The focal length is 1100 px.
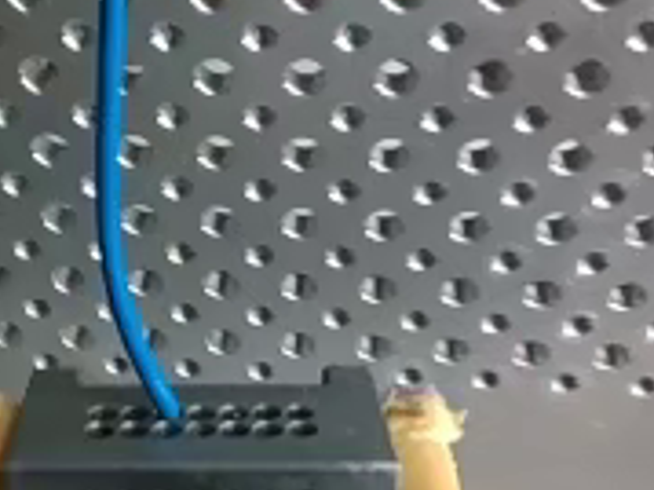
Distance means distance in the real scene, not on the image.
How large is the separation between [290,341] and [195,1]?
10.1 cm

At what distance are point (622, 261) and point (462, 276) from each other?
0.123 ft

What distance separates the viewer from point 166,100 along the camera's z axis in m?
0.248

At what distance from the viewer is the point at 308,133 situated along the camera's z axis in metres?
0.253

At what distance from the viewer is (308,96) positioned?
0.812 ft

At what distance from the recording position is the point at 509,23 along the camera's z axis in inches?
9.36

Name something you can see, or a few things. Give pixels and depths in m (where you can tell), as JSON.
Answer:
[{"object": "black connector", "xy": [180, 469], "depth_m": 0.107}, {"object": "blue cable", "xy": [107, 78]}]

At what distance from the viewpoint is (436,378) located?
0.299m

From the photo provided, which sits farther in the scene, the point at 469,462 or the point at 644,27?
the point at 469,462

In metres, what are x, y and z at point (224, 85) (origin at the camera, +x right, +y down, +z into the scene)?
(-0.023, -0.036, 0.247)

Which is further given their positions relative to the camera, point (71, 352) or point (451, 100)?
point (71, 352)

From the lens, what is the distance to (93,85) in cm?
24.5

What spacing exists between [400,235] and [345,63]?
0.048m

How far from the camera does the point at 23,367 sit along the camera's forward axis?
299 millimetres

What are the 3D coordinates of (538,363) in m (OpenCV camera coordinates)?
(0.055, 0.031, 0.296)

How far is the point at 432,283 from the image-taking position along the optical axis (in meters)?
0.279

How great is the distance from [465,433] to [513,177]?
0.085 meters

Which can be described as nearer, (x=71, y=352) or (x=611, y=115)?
(x=611, y=115)
